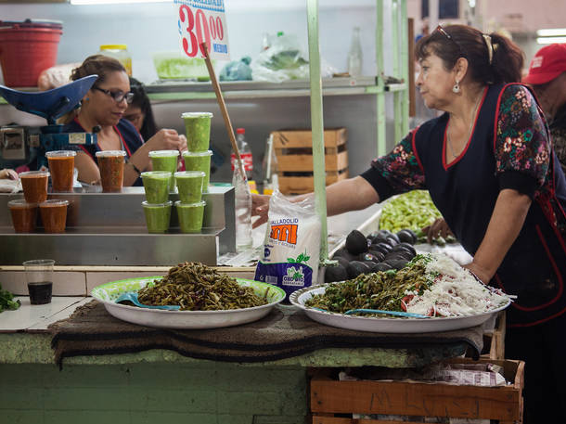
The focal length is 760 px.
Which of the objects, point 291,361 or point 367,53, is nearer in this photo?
point 291,361

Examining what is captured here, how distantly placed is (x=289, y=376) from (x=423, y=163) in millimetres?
1019

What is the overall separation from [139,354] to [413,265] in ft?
2.63

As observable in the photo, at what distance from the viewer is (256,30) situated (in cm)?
589

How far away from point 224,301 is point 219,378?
1.57 feet

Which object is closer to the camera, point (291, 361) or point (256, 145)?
point (291, 361)

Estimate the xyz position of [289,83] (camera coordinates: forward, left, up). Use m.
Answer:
(5.21, -0.04, 0.88)

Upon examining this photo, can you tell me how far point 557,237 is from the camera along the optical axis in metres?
2.59

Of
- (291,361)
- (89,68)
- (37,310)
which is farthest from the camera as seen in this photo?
(89,68)

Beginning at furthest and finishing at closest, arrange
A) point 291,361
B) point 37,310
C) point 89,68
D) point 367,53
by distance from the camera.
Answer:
point 367,53 → point 89,68 → point 37,310 → point 291,361

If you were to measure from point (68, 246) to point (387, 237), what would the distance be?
130cm

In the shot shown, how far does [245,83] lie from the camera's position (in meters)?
5.29

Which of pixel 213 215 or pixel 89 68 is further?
pixel 89 68

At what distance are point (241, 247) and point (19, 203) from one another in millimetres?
782

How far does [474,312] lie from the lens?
1961 millimetres

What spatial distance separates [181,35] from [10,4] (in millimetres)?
4269

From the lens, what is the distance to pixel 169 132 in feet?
11.2

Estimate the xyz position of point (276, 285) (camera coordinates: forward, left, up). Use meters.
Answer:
(2.31, 0.02, -0.22)

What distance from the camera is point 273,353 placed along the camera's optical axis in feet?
6.41

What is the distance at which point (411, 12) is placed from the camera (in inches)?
699

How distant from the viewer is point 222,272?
2.52 m

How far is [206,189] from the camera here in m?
2.65

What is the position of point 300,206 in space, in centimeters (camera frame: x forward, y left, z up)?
(237, -5, 2)
